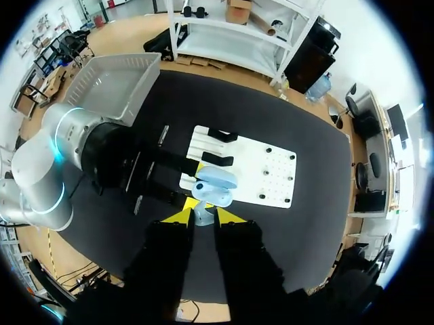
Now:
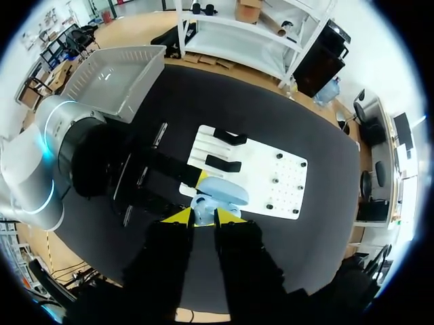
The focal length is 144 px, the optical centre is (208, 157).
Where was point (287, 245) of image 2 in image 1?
[282, 233]
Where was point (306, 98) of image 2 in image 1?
[298, 94]
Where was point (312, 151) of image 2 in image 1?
[301, 145]
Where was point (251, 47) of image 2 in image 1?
[242, 47]
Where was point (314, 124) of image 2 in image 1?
[302, 120]
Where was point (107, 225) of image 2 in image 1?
[113, 222]
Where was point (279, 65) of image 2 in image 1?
[270, 63]
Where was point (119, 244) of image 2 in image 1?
[125, 239]
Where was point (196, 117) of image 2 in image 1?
[192, 118]
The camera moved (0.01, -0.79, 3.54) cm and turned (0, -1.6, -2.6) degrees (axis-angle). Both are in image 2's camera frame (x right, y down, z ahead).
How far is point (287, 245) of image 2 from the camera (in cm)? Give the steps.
Same point in image 1: (282, 233)
Lens distortion: too large to triangulate
Depth by eye ≈ 27.2 cm
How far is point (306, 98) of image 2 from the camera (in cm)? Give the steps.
Same point in image 1: (298, 94)
Lens distortion: too large to triangulate
Depth by eye ≈ 129.0 cm
